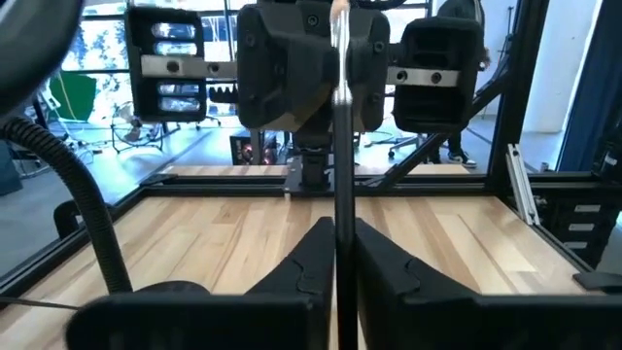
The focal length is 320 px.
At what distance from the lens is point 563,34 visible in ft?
9.74

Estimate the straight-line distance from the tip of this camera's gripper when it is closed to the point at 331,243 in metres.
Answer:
0.03

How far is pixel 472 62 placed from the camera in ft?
0.54

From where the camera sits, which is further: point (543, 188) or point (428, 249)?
point (543, 188)

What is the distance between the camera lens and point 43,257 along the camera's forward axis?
1.476 ft

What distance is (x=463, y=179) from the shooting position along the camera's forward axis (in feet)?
2.15

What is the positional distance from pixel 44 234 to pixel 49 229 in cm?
6.0

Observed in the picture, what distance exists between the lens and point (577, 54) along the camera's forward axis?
2.93 metres

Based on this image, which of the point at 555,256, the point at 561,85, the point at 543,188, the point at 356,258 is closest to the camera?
the point at 356,258

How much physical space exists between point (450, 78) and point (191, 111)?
141mm

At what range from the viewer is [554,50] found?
3035mm

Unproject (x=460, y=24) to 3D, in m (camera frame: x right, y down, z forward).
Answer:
(0.077, -0.080, 0.162)

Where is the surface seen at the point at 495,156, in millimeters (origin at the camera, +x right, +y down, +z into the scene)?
(344, -42, 591)

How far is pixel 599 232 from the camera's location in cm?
62.1

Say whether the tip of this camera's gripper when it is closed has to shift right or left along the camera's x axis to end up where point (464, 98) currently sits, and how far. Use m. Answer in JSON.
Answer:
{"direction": "right", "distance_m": 0.073}

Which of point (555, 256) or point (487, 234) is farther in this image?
point (487, 234)

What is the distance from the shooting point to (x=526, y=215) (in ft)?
1.73

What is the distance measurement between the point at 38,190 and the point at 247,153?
2.11 m

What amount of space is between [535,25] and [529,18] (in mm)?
16

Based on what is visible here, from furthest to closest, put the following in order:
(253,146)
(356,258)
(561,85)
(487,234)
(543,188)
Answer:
(561,85), (253,146), (543,188), (487,234), (356,258)

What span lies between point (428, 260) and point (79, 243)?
0.54 m

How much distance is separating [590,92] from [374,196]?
270.0cm

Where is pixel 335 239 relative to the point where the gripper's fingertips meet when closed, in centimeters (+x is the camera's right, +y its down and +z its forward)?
(-0.4, -0.1, -1.9)

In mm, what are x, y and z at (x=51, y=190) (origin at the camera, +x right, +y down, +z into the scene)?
(-2428, 111, 2886)

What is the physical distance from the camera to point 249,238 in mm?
513

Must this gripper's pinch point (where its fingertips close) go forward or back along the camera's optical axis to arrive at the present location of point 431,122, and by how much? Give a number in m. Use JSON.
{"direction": "forward", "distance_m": 0.075}

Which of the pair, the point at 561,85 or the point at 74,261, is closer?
the point at 74,261
